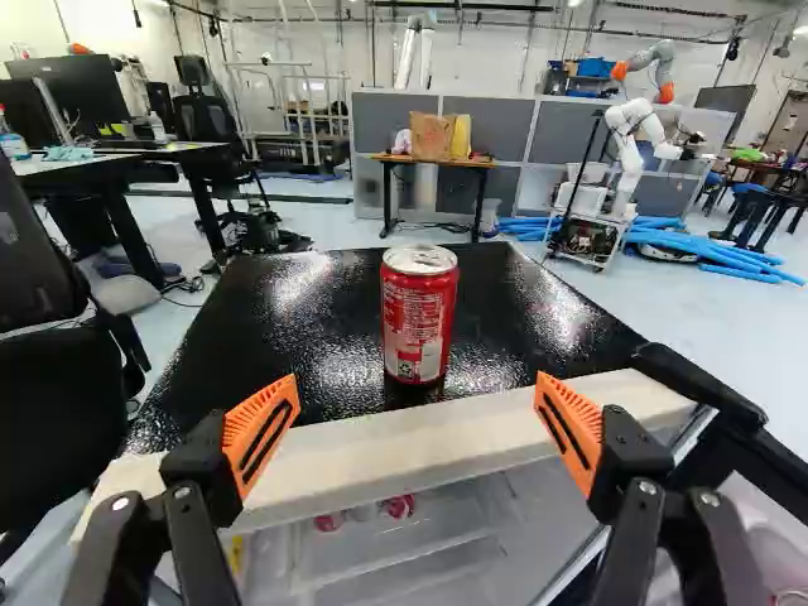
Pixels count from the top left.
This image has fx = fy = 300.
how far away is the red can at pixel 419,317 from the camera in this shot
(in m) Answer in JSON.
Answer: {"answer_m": 0.212}
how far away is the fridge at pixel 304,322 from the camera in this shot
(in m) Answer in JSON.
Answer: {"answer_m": 0.323}
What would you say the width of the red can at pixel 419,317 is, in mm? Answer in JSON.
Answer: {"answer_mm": 53}
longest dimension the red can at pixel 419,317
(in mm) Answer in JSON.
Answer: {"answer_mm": 111}
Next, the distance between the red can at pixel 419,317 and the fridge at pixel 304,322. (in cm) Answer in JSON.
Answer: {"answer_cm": 16.4}
